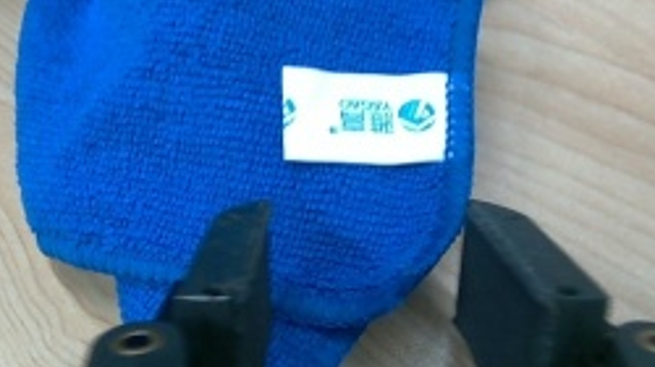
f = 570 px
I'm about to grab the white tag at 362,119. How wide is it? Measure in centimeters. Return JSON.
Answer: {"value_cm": 2.1}
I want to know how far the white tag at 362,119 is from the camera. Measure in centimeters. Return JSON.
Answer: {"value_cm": 12.8}
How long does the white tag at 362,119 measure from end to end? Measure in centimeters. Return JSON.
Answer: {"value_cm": 3.6}
